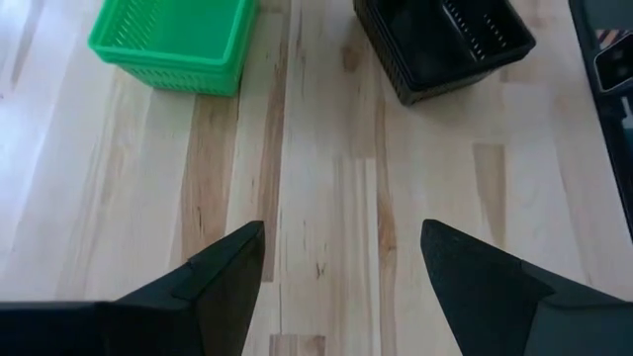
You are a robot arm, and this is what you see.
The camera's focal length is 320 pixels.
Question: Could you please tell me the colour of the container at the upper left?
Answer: Bright green

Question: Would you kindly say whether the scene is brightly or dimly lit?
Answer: Brightly lit

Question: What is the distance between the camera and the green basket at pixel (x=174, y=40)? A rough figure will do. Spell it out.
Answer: Thirteen inches

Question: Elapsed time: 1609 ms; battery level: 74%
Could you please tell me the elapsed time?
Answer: 1609 ms

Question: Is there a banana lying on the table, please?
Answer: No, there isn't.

